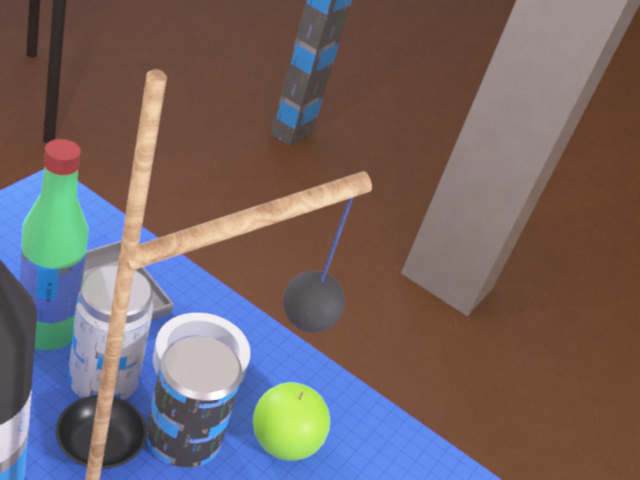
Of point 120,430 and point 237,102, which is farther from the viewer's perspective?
point 237,102

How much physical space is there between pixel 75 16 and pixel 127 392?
6.644 feet

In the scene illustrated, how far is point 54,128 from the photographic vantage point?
2198 mm

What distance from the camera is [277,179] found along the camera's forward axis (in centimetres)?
234.2

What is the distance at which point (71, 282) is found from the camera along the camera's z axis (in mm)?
884

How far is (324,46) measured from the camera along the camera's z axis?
229.7 cm

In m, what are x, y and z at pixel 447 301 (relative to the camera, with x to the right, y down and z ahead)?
(0.295, 0.142, 2.140)

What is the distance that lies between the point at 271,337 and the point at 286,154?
1.449 m

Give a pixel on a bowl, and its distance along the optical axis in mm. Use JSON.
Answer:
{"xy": [120, 432], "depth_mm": 877}

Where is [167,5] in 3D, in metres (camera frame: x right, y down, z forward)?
(-0.474, -0.728, 2.870)

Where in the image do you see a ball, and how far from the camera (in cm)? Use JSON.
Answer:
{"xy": [313, 301], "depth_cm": 64.1}

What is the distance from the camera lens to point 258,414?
88.1cm

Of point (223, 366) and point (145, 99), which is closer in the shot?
point (145, 99)

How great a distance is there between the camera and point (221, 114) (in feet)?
8.192

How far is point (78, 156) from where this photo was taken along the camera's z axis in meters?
0.808

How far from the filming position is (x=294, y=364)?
3.289 ft

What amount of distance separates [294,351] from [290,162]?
143.3 cm

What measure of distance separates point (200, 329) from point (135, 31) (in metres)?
1.899

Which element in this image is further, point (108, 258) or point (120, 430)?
point (108, 258)
